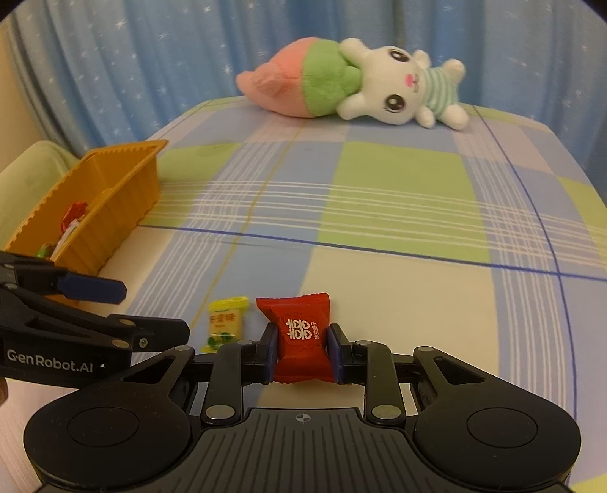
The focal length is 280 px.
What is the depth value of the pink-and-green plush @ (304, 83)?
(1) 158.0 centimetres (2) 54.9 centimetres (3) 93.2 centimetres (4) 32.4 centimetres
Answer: (4)
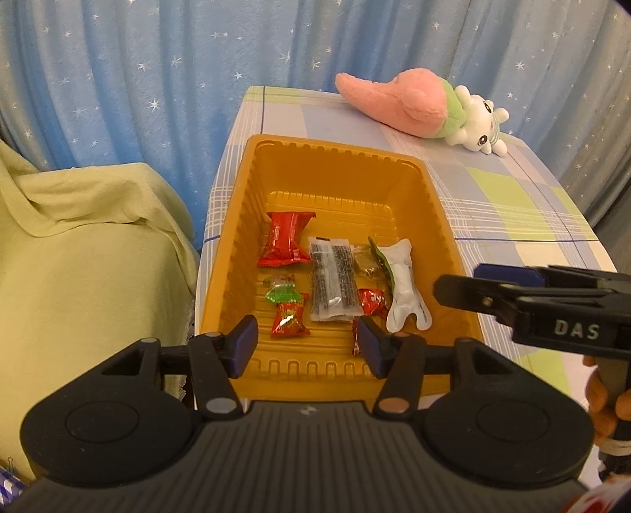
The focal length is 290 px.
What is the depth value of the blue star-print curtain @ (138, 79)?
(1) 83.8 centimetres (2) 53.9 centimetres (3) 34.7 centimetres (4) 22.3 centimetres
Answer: (2)
